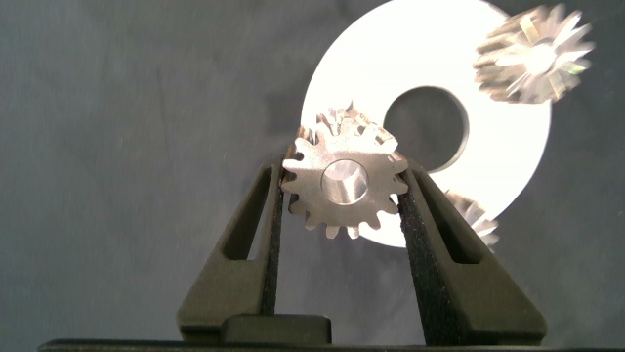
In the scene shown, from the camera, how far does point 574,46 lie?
144 mm

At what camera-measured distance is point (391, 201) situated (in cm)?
10.7

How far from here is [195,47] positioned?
0.169 metres

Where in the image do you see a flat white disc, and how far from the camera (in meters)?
(508, 147), 0.179 meters

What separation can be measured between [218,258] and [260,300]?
0.050 feet

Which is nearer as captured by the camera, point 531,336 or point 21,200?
point 531,336

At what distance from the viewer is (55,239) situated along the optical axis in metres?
0.192

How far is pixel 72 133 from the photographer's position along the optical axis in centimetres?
17.8

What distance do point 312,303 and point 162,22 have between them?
18.7 centimetres

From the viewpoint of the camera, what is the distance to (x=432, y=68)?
16.8cm

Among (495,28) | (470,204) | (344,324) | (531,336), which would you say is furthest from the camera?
(344,324)

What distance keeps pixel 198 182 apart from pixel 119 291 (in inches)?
3.61

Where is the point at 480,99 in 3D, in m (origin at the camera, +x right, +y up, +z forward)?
(0.092, 0.042, 0.172)

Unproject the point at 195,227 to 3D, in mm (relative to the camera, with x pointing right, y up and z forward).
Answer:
(-71, -31, 192)

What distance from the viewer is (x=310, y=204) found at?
108 mm

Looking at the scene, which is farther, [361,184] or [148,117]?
[148,117]

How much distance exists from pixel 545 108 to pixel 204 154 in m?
0.194

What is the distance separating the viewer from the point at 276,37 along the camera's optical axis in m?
0.169
